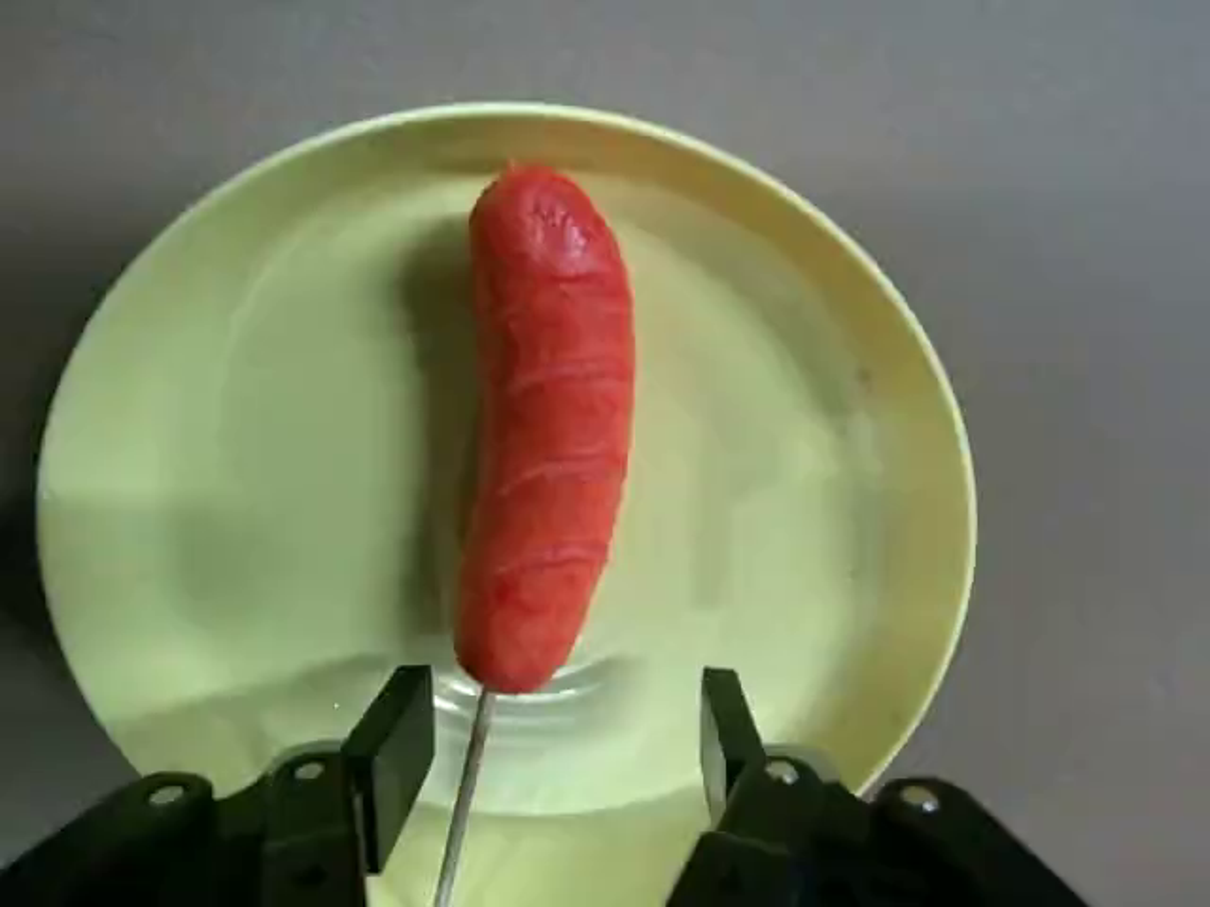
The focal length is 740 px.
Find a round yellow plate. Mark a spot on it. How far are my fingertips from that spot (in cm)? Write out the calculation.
Where the fingertips would meet: pixel (569, 701), depth ≈ 15.6 cm
Round yellow plate: pixel (258, 448), depth ≈ 14.8 cm
Forward = object depth - fingertip depth = 14.8 - 15.6 = -0.8 cm
Right of the fingertips ≈ -6.3 cm
Down from the fingertips ≈ -5.4 cm
Distance = √(forward² + right² + down²) = √((-0.8)² + (-6.3)² + (-5.4)²) = 8.3 cm
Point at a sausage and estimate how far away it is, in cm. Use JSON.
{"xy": [553, 284], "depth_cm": 12.1}
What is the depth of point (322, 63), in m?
0.131
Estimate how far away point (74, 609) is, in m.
0.140
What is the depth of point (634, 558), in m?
0.165
